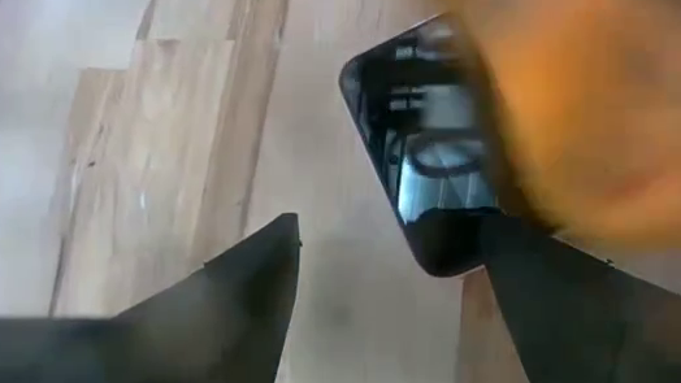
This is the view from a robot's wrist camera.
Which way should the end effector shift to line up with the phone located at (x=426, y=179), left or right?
Right

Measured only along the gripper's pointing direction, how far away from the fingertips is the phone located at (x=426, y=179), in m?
0.022m

